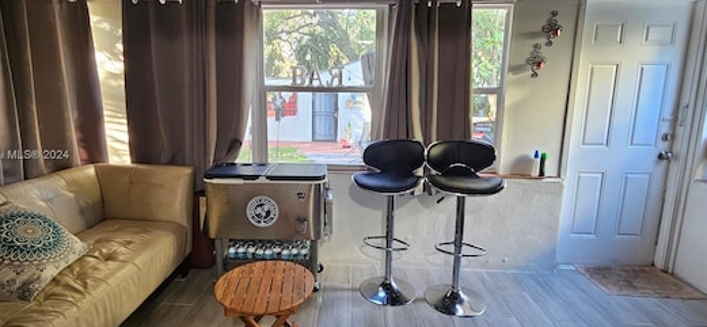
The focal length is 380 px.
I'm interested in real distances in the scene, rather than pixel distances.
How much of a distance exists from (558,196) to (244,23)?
2679 millimetres

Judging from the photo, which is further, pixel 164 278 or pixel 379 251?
pixel 379 251

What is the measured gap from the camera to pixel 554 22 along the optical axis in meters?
2.82

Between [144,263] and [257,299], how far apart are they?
810 mm

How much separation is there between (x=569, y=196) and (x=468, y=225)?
0.87 metres

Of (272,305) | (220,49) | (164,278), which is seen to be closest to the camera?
(272,305)

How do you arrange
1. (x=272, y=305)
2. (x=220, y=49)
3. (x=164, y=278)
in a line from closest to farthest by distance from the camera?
1. (x=272, y=305)
2. (x=164, y=278)
3. (x=220, y=49)

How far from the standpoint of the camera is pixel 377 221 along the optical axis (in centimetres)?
305

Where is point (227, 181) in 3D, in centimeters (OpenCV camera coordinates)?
(-84, 12, 246)

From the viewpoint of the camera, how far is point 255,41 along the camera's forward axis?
9.14 ft

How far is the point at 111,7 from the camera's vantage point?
2.78 meters

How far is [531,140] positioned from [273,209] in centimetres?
204

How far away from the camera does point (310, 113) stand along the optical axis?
3.00m

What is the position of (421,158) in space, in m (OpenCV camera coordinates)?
(0.44, -0.04, 2.53)

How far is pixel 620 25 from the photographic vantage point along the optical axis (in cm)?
293

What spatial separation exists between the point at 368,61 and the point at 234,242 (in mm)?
1698

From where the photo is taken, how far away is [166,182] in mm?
2582

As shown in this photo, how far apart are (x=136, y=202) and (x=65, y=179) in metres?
0.44

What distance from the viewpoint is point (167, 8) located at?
8.74ft

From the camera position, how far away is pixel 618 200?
125 inches

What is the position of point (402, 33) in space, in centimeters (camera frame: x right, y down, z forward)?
(34, -94, 272)

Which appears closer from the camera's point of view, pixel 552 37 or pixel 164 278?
pixel 164 278
